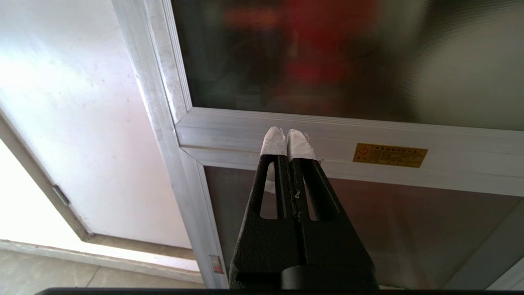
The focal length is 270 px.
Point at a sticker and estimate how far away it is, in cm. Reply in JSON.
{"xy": [386, 155], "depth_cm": 35.3}
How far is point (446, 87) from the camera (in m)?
0.29
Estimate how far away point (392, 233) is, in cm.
45.1
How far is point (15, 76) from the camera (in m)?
0.68
